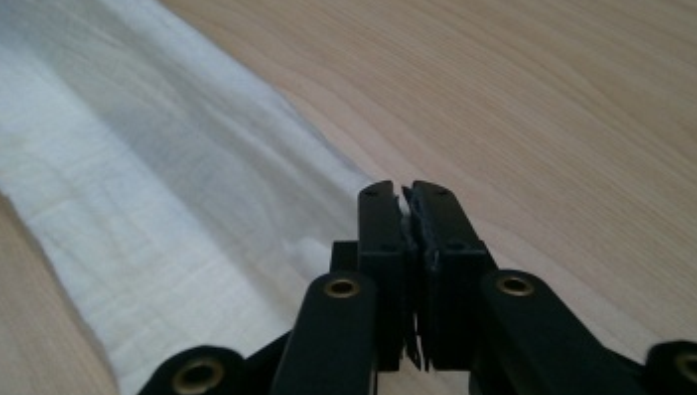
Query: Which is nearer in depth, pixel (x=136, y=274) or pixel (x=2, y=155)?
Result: pixel (x=136, y=274)
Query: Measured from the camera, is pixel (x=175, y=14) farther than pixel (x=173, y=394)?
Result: Yep
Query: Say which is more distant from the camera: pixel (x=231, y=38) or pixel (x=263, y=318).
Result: pixel (x=231, y=38)
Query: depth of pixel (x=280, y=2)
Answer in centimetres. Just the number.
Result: 27.0
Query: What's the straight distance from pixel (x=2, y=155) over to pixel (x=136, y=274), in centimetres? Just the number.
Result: 10.0
